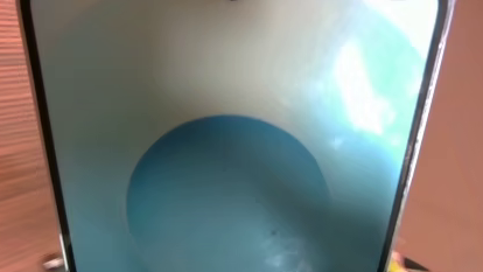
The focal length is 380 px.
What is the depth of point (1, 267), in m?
0.210
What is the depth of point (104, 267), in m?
0.088
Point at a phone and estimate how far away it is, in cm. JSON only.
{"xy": [235, 86], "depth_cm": 7.2}
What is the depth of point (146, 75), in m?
0.073
